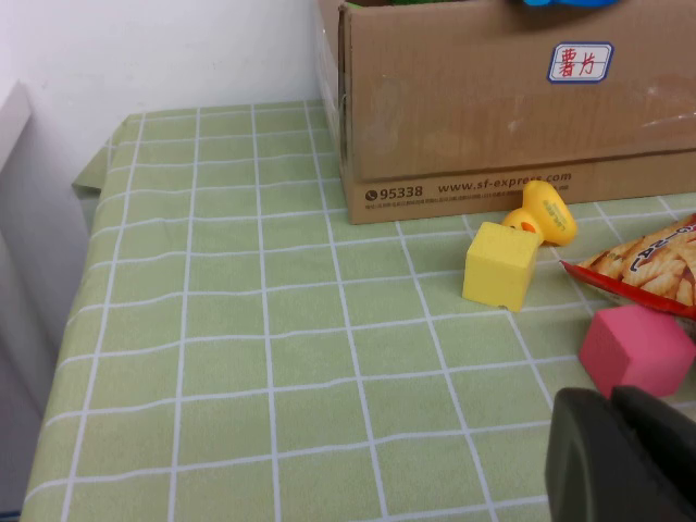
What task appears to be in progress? A gripper appears to be picking up or sorting small items on a table.
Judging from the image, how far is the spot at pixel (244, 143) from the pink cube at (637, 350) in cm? 34.8
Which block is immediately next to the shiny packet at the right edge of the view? The pink cube.
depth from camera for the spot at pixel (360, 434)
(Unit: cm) 32.9
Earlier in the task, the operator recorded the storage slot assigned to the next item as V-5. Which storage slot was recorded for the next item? The recorded storage slot was V-5.
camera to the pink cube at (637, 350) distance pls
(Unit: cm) 32.2
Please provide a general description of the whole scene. A table is covered with a light green cloth patterned with white grid lines, and a cardboard box stands at the back. On the right side are a yellow cube, a small yellow and orange object, a pink cube and a shiny snack packet. Part of a dark gripper is visible in the lower right corner.
